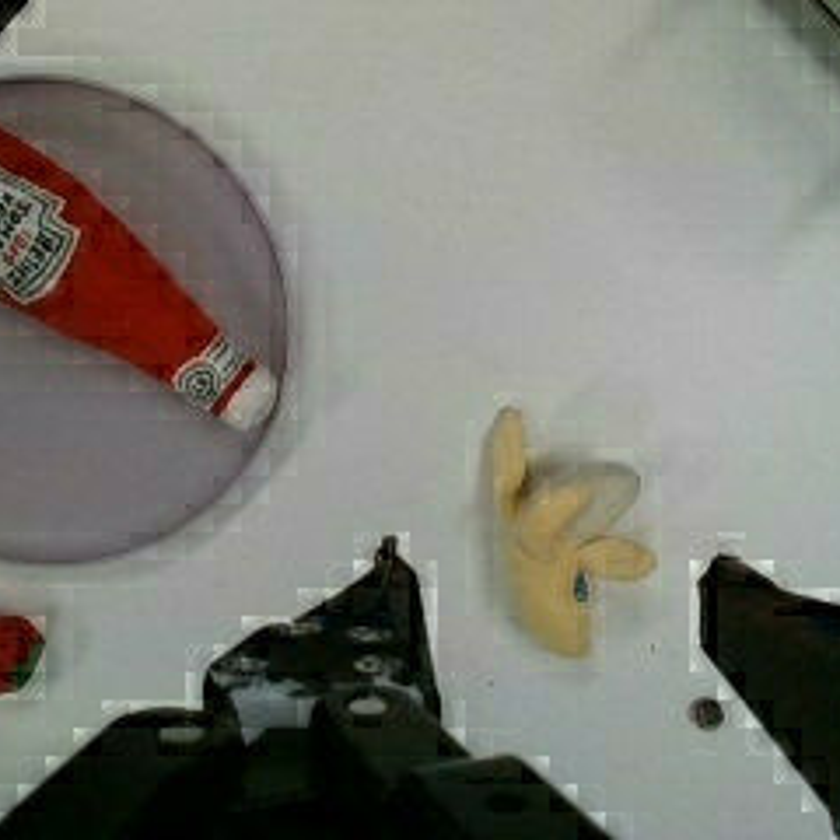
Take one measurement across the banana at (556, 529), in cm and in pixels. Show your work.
Real span ≈ 6.5 cm
Edges: (499, 542), (622, 515)
Apparent span = sqrt((622 - 499)^2 + (542 - 515)^2) = 126 px
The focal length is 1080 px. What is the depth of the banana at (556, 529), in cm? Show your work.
Distance from the camera = focal length * real span / apparent span = 1080 * 6.5 / 126 = 55.7 cm
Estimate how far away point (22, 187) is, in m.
0.504
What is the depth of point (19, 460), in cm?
55.1
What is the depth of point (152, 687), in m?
0.555
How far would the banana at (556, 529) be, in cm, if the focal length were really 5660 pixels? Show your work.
Distance from the camera = focal length * real span / apparent span = 5660 * 6.5 / 126 = 292.0 cm
